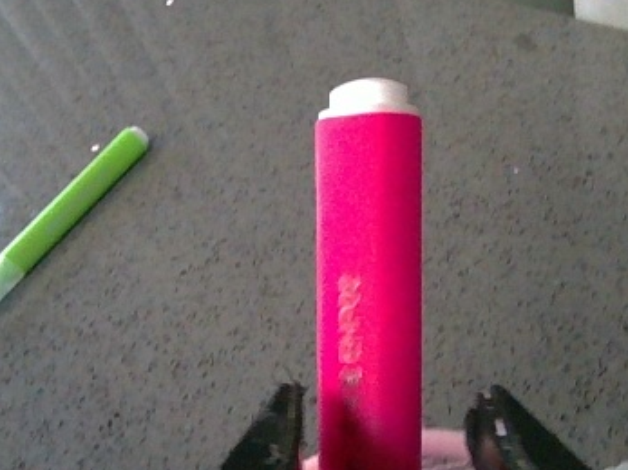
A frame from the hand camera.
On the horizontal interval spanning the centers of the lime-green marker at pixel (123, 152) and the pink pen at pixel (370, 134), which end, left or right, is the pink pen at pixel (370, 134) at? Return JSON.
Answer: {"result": "right"}
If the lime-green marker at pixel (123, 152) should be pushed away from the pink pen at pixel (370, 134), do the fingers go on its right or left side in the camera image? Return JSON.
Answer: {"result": "right"}
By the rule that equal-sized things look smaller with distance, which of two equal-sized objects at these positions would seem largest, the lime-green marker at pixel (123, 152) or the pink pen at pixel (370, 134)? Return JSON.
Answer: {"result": "the pink pen"}
